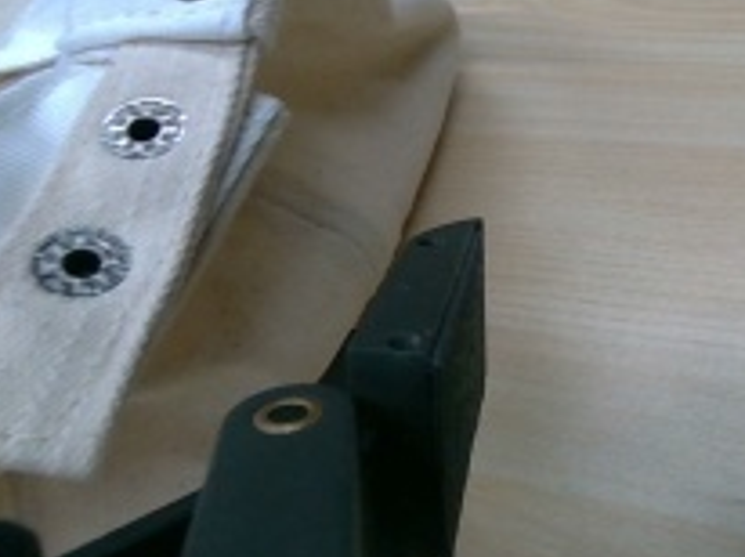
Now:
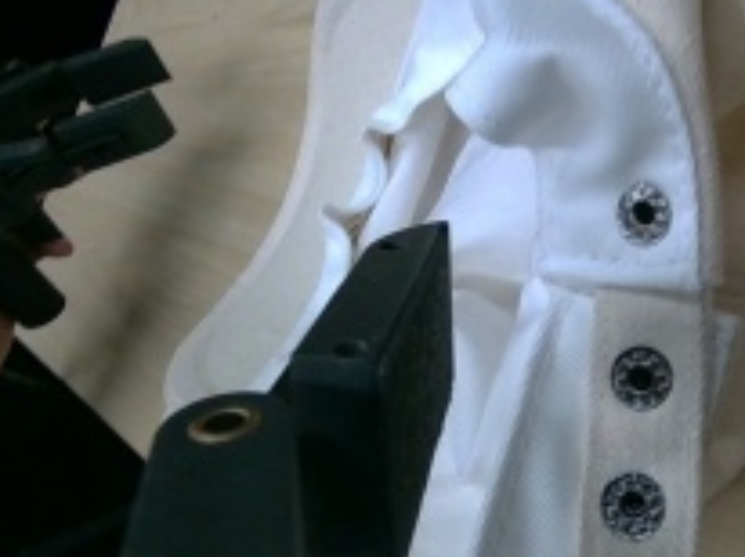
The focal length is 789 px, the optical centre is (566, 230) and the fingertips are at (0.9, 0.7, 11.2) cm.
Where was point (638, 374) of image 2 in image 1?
[141, 124]
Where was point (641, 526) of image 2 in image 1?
[86, 291]
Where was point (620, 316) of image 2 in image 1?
[139, 68]
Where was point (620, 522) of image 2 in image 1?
[55, 283]
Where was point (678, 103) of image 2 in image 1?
out of view
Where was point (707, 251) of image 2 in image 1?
out of view
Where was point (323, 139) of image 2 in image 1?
out of view
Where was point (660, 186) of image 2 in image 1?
out of view
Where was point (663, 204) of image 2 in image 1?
out of view
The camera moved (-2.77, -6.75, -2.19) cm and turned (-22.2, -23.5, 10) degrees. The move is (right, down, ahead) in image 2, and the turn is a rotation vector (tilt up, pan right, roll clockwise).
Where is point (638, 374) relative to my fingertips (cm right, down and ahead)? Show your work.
In image 1: (141, 124)
Lens distortion: small
Without the rotation = (141, 124) rotated by (22.2, 23.5, -10) degrees = (439, -135)
Disparity in y = -135 - 374 = -509 px
Pixels from centre = -135 - 230 = -365 px
Depth = (focal length · move down - pixels from centre · move ahead) / disparity = (789 · (-6.75) - (-365) · (-2.19)) / (-509) = (-5325.75 - 799.35) / (-509) = -6125.1 / (-509) = 12.0 cm
Right of the camera = (x - centre x) · depth / focal length = (638 - 566) · 12.0 / 789 = 1.1 cm
Down from the camera = (y - centre y) · depth / focal length = (374 - 230) · 12.0 / 789 = 2.2 cm
From the fingertips = (right, down, depth) - fingertips = (1.1, 2.2, 12.0) - (0.9, 0.7, 11.2) = (0.2, 1.5, 0.8) cm
Between the fingers? maybe
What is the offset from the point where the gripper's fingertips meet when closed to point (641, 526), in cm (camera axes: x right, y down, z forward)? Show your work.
In image 1: (86, 291)
Lens distortion: small
Without the rotation = (86, 291) rotated by (22.2, 23.5, -10) degrees = (442, 36)
Disparity in y = 36 - 526 = -490 px
Pixels from centre = 36 - 230 = -194 px
Depth = (focal length · move down - pixels from centre · move ahead) / disparity = (789 · (-6.75) - (-194) · (-2.19)) / (-490) = (-5325.75 - 424.86) / (-490) = -5750.61 / (-490) = 11.7 cm
Right of the camera = (x - centre x) · depth / focal length = (641 - 566) · 11.7 / 789 = 1.1 cm
Down from the camera = (y - centre y) · depth / focal length = (526 - 230) · 11.7 / 789 = 4.4 cm
From the fingertips = (right, down, depth) - fingertips = (1.1, 4.4, 11.7) - (0.9, 0.7, 11.2) = (0.2, 3.7, 0.5) cm
Between the fingers? no
